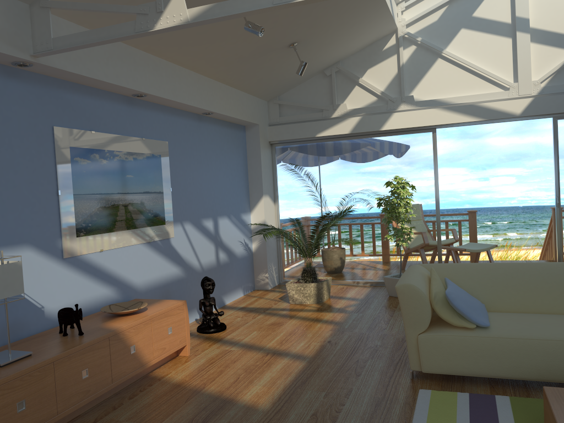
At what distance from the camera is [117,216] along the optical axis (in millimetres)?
4035

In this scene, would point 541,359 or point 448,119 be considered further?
point 448,119

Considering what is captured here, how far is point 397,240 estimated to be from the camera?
224 inches

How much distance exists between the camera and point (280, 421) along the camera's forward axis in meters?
2.77

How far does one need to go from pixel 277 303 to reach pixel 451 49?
371cm

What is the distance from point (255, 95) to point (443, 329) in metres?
4.11

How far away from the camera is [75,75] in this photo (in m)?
3.46

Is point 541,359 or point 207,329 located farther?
point 207,329

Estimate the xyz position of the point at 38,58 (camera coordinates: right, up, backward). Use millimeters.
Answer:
(-1547, 970, -3100)

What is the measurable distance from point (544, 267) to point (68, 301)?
3468mm

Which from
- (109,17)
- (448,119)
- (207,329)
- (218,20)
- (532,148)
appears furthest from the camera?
(532,148)

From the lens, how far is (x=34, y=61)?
10.1 feet

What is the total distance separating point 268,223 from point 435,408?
4.08m

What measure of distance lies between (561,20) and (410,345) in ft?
14.6

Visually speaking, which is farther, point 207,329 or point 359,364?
point 207,329

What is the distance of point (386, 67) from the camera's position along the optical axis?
245 inches

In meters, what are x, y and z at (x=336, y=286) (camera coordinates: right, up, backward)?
(0.73, -1.00, -6.47)

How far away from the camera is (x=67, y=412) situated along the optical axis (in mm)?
2775

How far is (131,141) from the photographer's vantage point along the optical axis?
4.24m

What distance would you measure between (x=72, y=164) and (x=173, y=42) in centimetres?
140

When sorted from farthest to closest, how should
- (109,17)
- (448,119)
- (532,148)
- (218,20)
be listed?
(532,148)
(448,119)
(109,17)
(218,20)

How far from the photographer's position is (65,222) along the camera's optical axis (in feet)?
11.5

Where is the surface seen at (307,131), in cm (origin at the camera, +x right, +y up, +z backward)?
(33, 107, -653)
